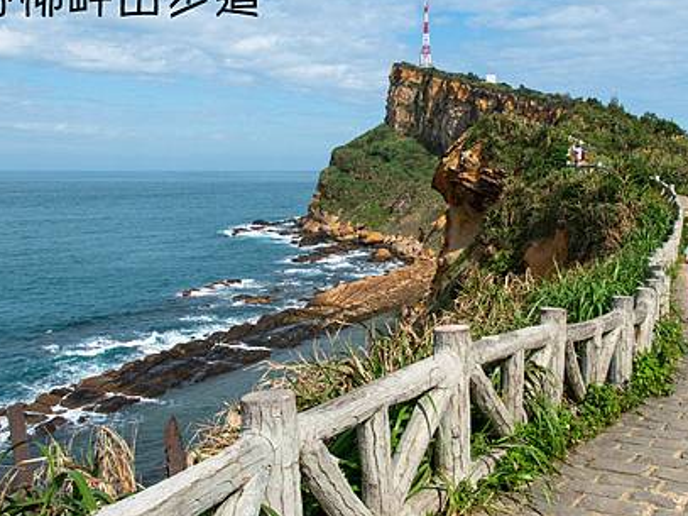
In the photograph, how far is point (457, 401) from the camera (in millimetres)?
4478

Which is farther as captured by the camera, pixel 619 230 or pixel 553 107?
pixel 553 107

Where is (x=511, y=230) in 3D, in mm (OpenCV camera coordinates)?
(4299, -694, 18768)

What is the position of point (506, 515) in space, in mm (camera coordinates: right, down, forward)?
(1016, 1609, 4567)

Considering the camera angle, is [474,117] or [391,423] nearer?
[391,423]

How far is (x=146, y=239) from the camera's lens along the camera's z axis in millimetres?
71792

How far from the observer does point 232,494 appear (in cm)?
296

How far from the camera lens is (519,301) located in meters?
8.38

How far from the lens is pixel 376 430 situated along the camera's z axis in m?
3.77

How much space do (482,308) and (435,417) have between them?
14.2 ft

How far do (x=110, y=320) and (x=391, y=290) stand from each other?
13.5 metres

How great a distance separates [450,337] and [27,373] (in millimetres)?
24933

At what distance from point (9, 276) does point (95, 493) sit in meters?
48.6

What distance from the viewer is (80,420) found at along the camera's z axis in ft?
68.4

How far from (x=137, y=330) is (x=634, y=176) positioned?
22073 mm

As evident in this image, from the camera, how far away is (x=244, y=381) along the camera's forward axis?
24153 mm

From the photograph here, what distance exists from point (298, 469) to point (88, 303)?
124 feet

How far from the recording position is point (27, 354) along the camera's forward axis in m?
28.9

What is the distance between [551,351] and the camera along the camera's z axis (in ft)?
18.6

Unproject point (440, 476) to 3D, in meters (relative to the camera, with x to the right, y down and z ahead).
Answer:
(0.59, 1.34, 4.51)

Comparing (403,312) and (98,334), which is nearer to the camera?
(403,312)

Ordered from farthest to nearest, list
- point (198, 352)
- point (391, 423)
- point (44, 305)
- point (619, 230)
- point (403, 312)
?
point (44, 305)
point (198, 352)
point (619, 230)
point (403, 312)
point (391, 423)

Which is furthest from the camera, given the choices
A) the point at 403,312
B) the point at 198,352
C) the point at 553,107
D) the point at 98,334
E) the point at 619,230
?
the point at 553,107
